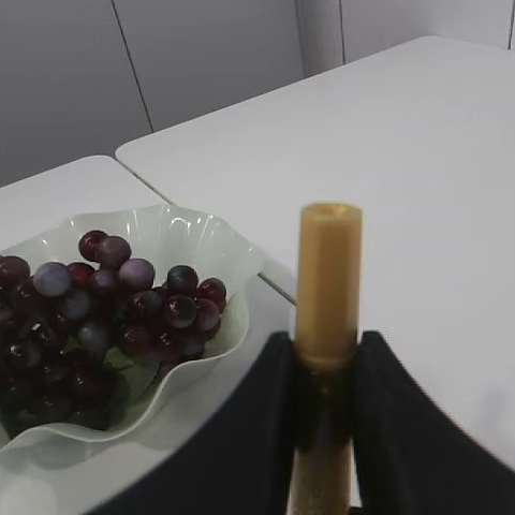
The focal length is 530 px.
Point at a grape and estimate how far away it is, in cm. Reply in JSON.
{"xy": [52, 279], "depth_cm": 27.9}
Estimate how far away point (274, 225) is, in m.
0.493
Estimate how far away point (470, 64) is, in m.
0.807
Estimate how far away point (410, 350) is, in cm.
35.5
